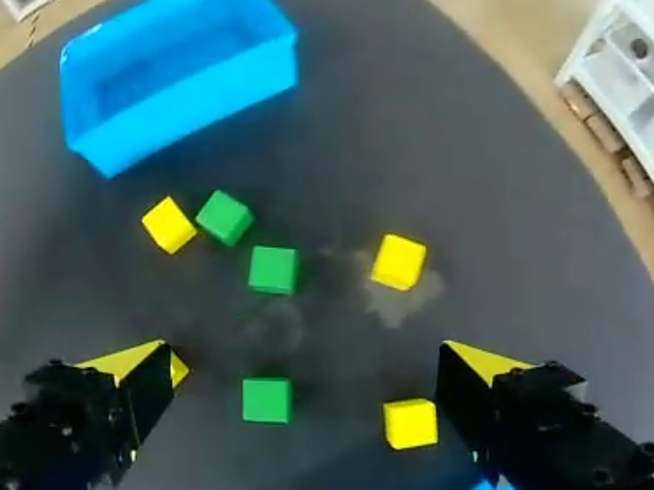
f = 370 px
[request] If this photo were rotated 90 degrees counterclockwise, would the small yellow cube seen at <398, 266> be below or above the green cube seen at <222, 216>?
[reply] Above
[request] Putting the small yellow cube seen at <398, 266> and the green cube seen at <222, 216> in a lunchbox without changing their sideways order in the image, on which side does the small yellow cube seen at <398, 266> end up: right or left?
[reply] Right
